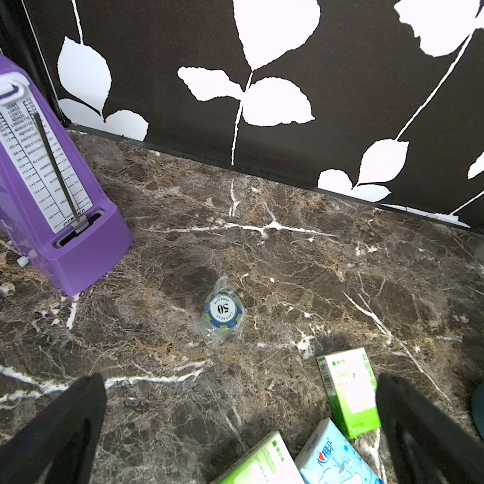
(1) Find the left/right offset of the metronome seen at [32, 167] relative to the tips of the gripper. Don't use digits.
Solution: seven inches to the left
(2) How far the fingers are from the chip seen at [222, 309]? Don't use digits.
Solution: seven inches
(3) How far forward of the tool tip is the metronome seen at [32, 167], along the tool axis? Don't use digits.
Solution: six inches
